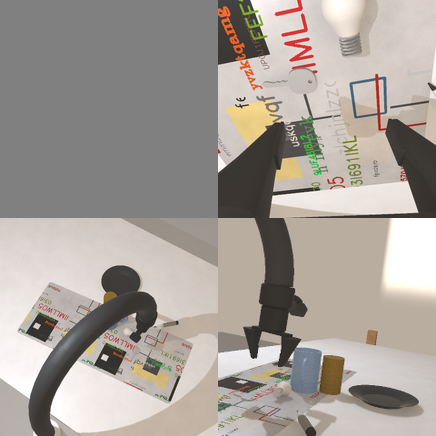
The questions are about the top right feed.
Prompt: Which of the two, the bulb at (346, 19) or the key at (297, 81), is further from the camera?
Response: key

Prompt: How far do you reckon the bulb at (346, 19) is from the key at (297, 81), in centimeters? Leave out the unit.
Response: 8.0

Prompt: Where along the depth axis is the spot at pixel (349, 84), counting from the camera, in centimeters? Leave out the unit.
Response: 20.3

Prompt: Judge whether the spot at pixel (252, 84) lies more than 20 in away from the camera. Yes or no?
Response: no

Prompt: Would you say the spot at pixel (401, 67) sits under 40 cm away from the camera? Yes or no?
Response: yes

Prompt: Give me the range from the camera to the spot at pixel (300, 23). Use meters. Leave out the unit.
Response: 0.169

